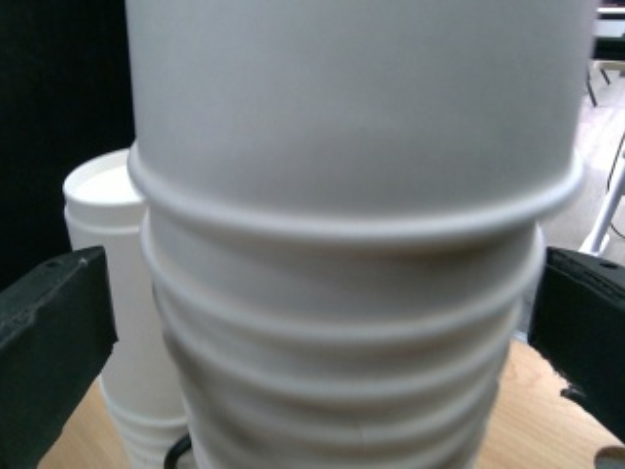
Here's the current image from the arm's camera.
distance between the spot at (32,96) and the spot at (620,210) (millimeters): 2205
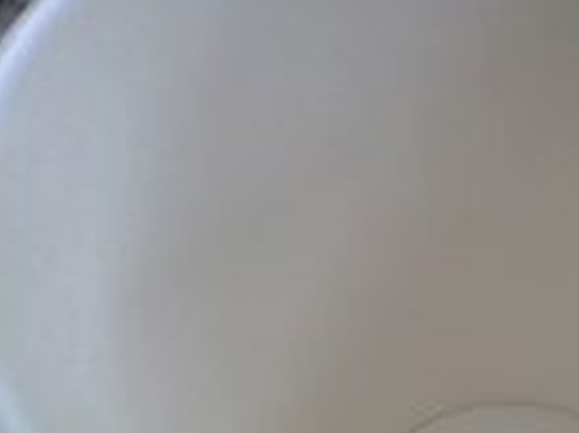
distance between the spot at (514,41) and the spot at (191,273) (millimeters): 50
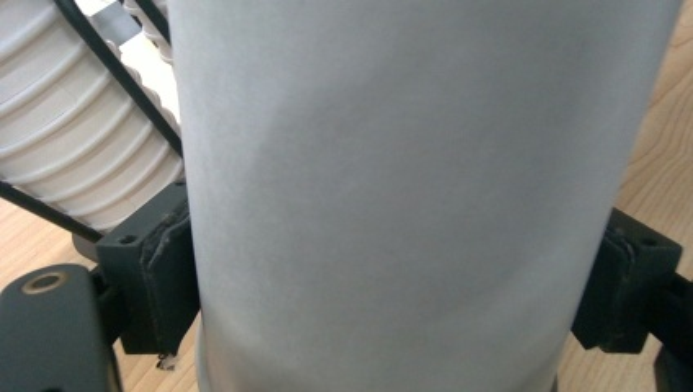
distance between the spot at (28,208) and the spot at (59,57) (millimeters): 75
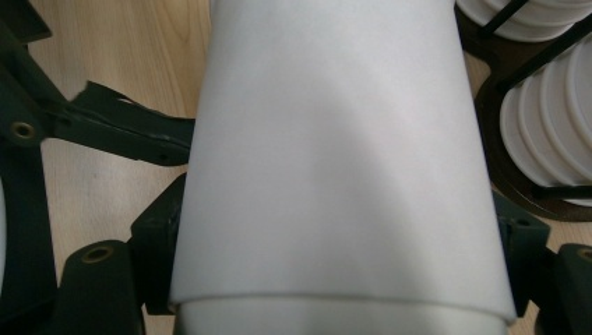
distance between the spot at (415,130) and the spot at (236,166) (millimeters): 39
